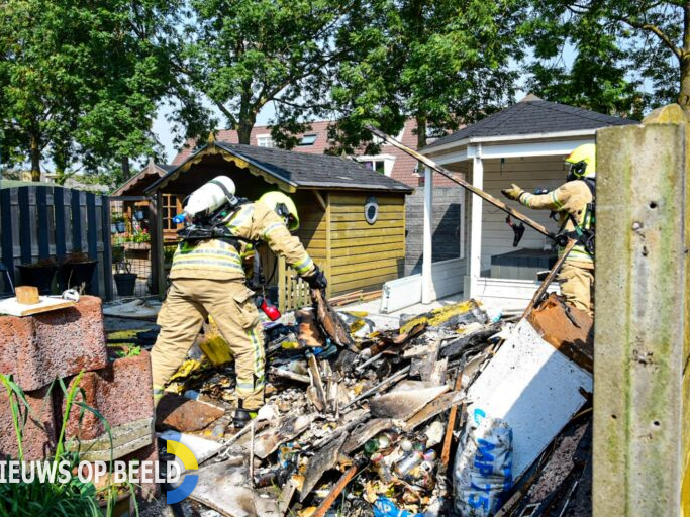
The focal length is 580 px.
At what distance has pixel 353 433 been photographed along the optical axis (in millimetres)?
3677

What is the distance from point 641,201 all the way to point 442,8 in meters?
17.6

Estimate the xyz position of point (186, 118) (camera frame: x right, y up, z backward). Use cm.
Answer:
(-650, 573, -2365)

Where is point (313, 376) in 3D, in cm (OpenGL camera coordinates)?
(-27, -99, -489)

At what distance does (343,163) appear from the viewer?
13.2 meters

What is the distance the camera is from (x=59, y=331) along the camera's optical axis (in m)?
2.71

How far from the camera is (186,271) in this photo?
14.6 ft

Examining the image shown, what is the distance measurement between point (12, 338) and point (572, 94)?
57.3 ft

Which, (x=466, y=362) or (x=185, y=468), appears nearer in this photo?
(x=185, y=468)

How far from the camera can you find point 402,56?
1827 cm

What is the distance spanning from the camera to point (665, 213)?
1238 millimetres

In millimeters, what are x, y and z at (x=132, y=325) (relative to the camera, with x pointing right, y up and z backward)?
(-3228, -1022, -8776)

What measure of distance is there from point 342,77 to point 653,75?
9456mm

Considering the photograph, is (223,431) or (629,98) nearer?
(223,431)

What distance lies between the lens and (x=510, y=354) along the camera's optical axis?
3.78 m

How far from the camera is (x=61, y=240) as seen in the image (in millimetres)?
10255

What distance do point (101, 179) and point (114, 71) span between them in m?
14.2

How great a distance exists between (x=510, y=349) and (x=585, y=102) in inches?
619

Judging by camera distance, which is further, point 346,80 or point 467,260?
point 346,80

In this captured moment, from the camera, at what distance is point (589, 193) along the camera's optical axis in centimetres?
551

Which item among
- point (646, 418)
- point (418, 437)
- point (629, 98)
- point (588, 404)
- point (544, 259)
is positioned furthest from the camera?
point (629, 98)

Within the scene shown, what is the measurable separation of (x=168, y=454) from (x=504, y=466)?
2.29 m

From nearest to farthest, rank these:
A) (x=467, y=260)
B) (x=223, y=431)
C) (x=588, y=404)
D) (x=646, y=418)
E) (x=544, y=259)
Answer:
(x=646, y=418) → (x=588, y=404) → (x=223, y=431) → (x=544, y=259) → (x=467, y=260)
